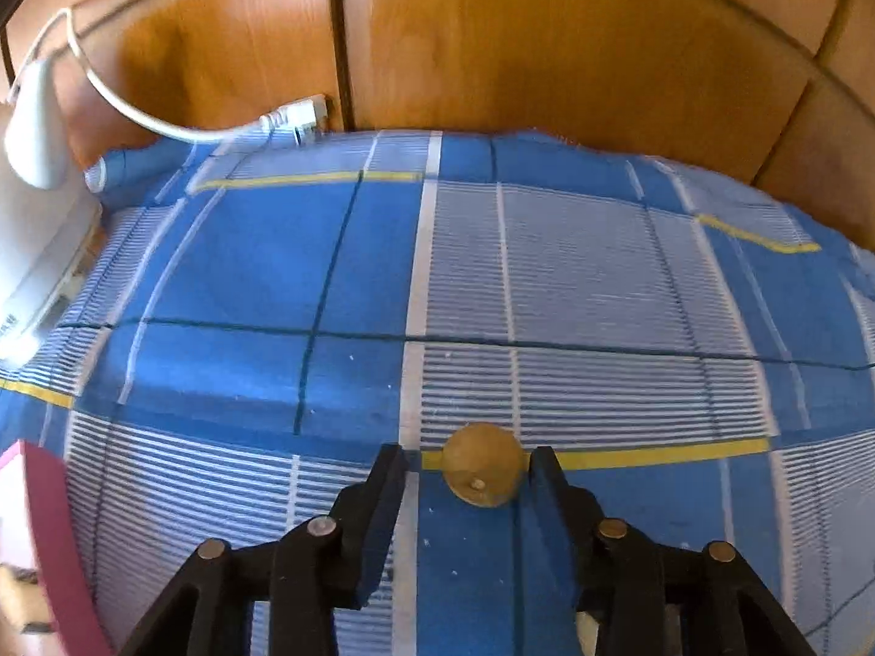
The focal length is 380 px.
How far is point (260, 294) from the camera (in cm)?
14.9
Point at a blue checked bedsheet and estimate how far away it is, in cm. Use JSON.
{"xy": [253, 272], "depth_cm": 15.4}
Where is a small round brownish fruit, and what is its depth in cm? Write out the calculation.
Location: (481, 472)
Opposite edges: (444, 445), (521, 483)
Span in the image = √((521 − 444)² + (483 − 445)²) = 86 px
Physical span ≈ 2.6 cm
Depth = focal length × physical span / span in the image = 380 × 2.6 / 86 = 11.5 cm
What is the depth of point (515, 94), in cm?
22.5
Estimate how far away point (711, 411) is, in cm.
14.4
